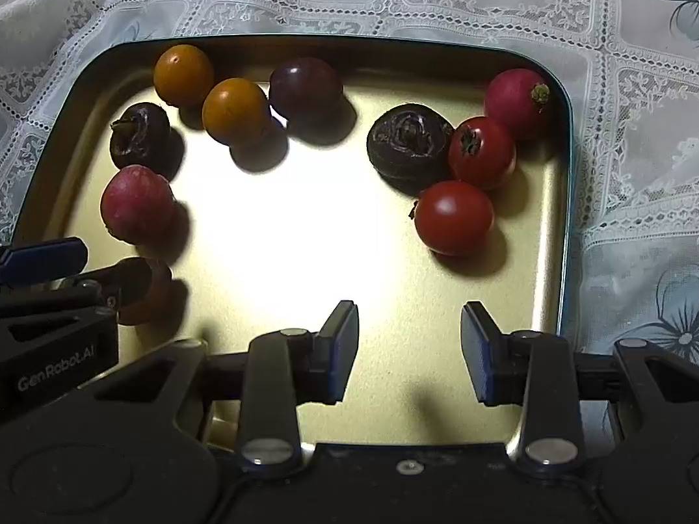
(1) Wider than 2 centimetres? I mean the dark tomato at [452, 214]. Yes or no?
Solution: Yes
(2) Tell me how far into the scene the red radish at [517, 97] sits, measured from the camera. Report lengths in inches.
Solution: It's about 9.0 inches away.
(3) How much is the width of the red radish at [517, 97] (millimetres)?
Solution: 33 millimetres or so.
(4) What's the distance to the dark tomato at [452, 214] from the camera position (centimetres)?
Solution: The depth is 20.9 centimetres.
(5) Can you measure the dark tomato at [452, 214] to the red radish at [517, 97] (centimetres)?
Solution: Approximately 6.8 centimetres.
